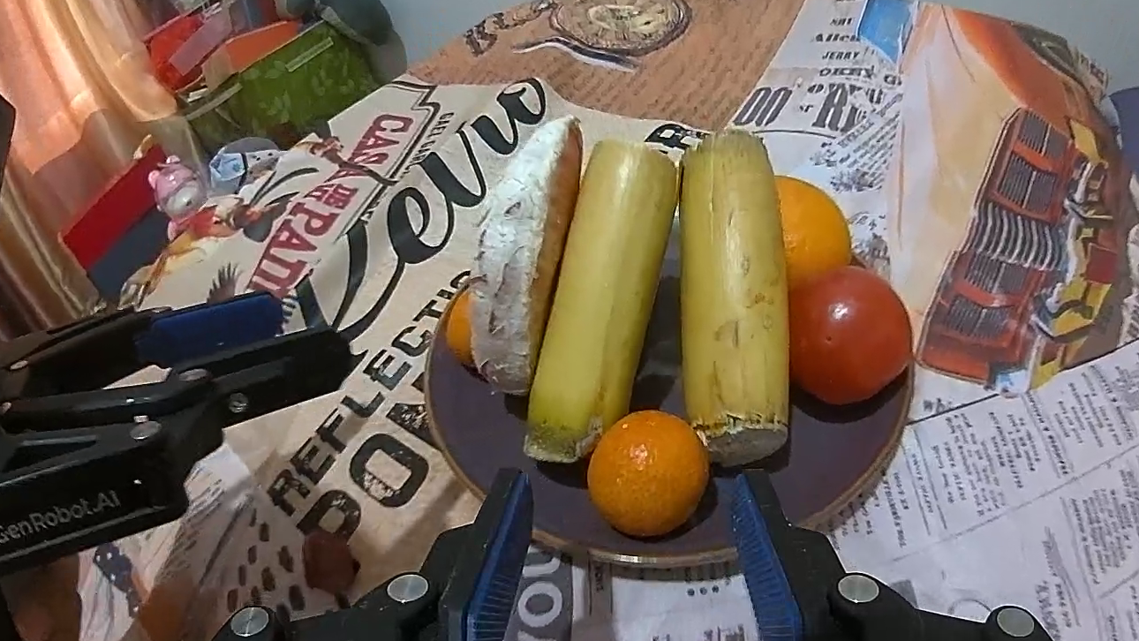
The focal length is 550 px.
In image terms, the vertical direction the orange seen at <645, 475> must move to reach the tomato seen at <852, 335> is up.
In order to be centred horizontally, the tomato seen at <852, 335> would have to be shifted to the left.
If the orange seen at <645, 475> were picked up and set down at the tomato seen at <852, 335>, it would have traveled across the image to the right.
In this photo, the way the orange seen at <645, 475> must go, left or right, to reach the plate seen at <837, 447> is right.
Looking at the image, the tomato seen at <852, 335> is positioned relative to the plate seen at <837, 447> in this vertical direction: up.
